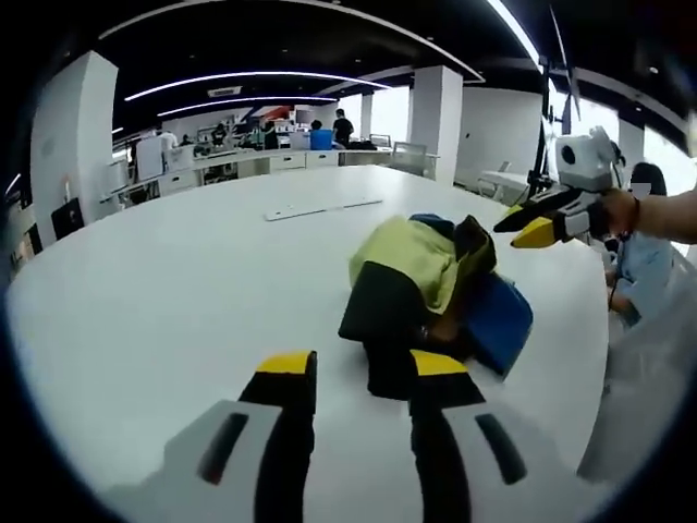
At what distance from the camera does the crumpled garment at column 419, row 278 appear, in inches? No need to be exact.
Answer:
approx. 6 in
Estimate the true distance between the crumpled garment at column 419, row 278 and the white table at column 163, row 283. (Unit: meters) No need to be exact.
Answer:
approx. 0.32 m
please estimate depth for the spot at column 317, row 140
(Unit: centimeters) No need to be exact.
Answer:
approx. 242 cm
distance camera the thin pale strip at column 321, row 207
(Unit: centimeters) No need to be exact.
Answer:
approx. 50 cm
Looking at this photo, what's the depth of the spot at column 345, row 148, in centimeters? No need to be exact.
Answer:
approx. 264 cm
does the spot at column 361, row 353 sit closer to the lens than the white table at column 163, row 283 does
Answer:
yes
